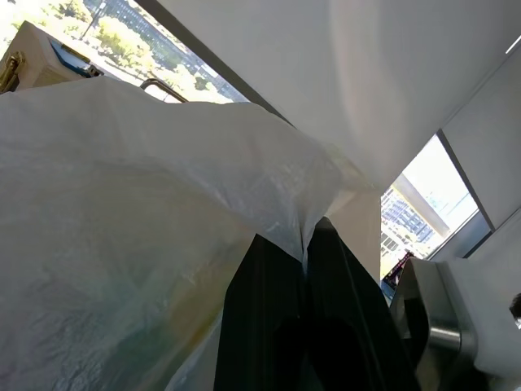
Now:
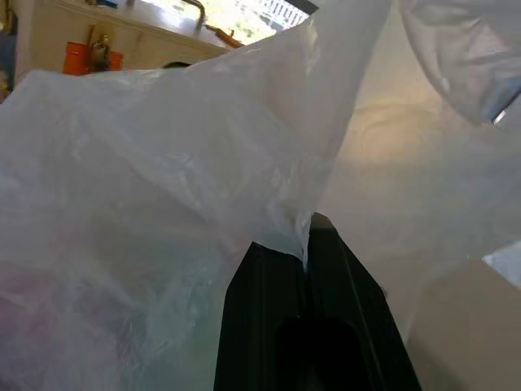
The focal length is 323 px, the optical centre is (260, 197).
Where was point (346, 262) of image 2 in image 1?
on the gripper
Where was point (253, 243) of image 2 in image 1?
on the gripper
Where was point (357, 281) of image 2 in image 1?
on the gripper
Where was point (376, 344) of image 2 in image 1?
on the gripper
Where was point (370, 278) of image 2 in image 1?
on the gripper
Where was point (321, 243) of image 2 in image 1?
on the gripper
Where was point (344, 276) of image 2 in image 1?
on the gripper
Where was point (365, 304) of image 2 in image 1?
on the gripper
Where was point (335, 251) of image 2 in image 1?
on the gripper
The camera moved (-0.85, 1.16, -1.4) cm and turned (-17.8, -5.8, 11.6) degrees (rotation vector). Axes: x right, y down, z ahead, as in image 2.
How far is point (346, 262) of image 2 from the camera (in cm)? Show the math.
In image 1: it moves with the camera, so can't triangulate
Depth by eye ≈ 6.9 cm
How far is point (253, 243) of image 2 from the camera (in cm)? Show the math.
In image 1: it moves with the camera, so can't triangulate
Depth by eye ≈ 7.3 cm
